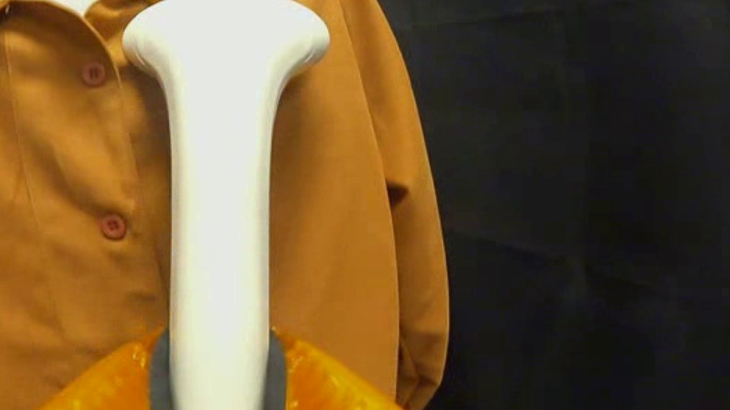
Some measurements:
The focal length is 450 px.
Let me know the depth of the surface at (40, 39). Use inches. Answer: Roughly 7.4 in.
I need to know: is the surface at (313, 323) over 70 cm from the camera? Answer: no
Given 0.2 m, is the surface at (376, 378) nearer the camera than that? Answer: no
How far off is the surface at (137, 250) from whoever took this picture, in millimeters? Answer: The camera is 232 mm from the surface at (137, 250).
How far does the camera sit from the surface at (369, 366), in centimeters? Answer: 32.6 cm.
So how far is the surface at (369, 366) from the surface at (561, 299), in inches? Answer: approx 16.1 in
